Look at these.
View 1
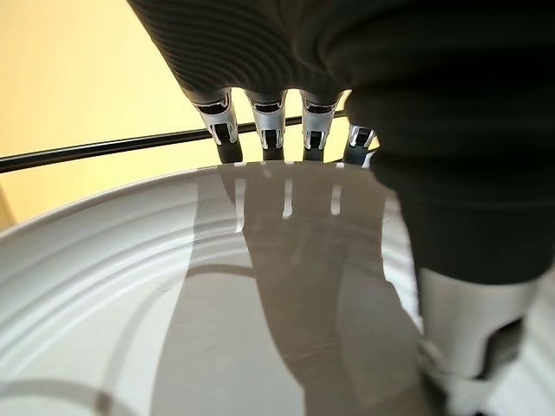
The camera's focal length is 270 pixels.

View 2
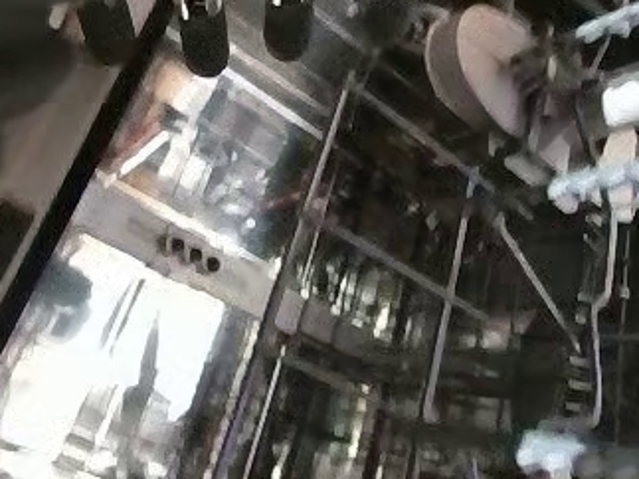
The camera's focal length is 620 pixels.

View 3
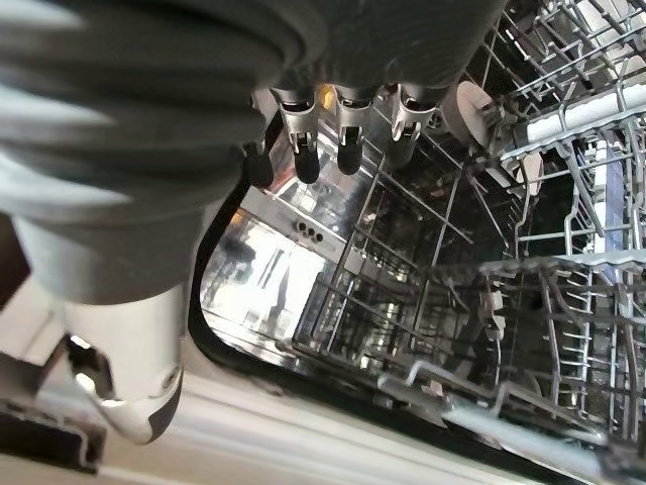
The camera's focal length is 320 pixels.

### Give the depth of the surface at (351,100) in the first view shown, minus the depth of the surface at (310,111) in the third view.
-3.1 in.

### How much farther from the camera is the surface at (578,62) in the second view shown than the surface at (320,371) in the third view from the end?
7.8 in.

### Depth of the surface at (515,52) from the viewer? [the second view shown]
11.7 in.

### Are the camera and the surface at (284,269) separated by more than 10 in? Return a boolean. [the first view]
False

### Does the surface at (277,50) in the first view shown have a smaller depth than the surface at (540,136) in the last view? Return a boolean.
True

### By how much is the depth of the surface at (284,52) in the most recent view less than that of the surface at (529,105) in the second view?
9.3 in.

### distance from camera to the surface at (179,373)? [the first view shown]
3.4 in.

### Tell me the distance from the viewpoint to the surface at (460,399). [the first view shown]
2.9 in.

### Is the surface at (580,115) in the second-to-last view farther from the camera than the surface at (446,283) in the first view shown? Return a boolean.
True

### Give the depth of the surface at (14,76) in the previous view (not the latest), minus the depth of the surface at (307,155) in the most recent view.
-4.6 in.

